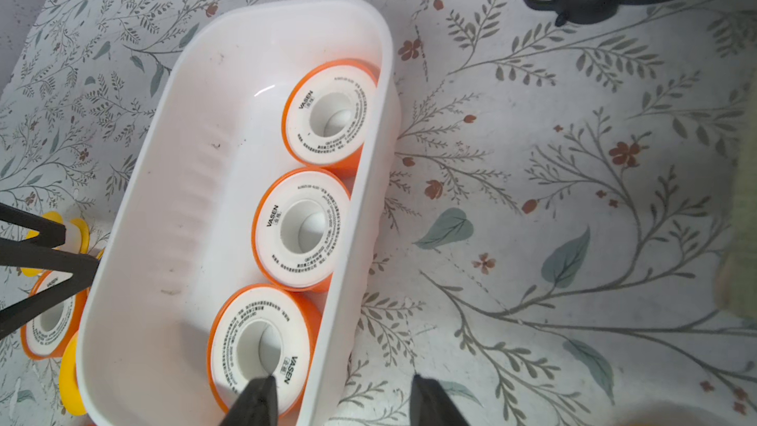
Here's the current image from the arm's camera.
Hooking the white storage box near column 177, row 263 and towing it rightward across the picture would take it which way, toward the centre or away from the centre?
A. toward the centre B. away from the centre

A. toward the centre

On which side should I place a label so it sits over the white storage box near column 177, row 263, left or right?
A. right B. left

B. left

